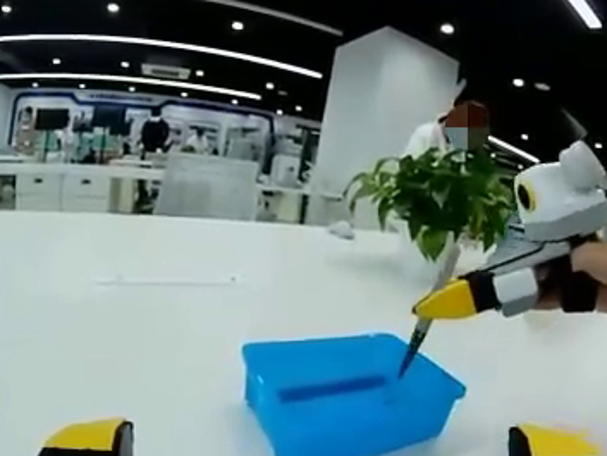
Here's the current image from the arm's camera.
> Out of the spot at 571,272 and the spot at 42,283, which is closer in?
The spot at 571,272
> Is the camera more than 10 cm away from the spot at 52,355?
Yes
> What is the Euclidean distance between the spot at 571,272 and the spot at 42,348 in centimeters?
Around 50.6 cm
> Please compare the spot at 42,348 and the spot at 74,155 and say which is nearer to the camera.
The spot at 42,348
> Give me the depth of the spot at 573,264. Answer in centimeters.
Around 21.8 cm
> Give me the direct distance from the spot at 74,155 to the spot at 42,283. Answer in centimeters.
Around 515.7 cm
